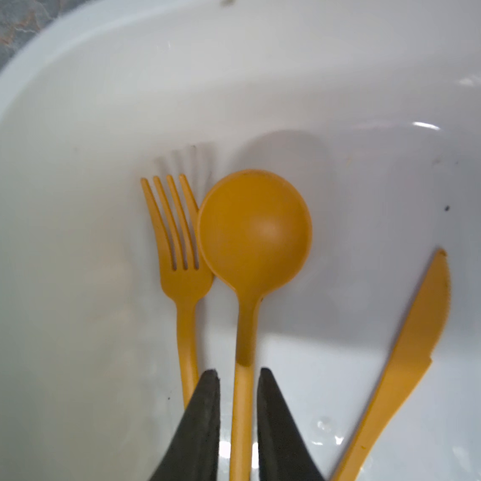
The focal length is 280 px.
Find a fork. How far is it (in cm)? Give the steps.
Position in the image: (187, 276)
Endpoints: (164, 292), (212, 283)
Apparent size = √((212 - 164)² + (292 - 283)²) = 49 px
Actual size ≈ 2.0 cm
Depth = focal length × actual size / apparent size = 280 × 2.0 / 49 = 11.4 cm
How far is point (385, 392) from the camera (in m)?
0.110
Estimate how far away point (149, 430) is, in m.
0.116
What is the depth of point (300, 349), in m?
0.114
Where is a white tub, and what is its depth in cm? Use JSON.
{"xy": [409, 150], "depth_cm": 10.3}
